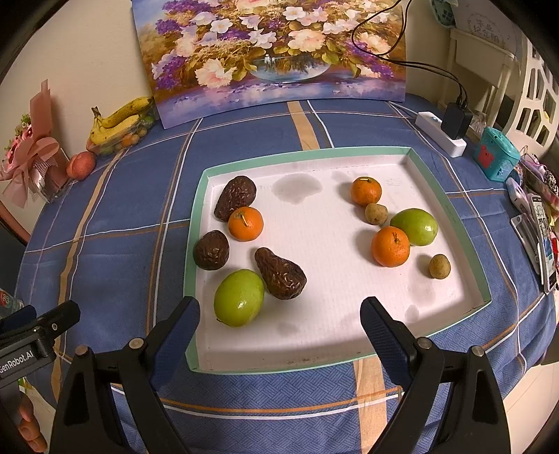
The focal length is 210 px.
- Estimate the camera-relative 3D coordinates of the green apple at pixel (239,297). Units: centimetres. Axes: x right, y up, z forward.
= (-3.0, -4.5, 16.2)
- Determine the 3D coordinates of the white power strip in the camera frame, defined as x right, y up, z forward, and express them in centimetres.
= (29.7, 23.4, 30.0)
